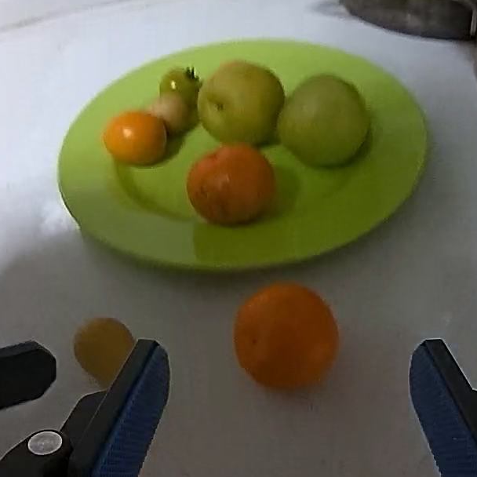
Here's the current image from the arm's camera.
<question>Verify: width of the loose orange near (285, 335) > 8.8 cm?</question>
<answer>Nope</answer>
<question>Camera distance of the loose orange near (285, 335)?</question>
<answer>Approx. 16.6 cm</answer>
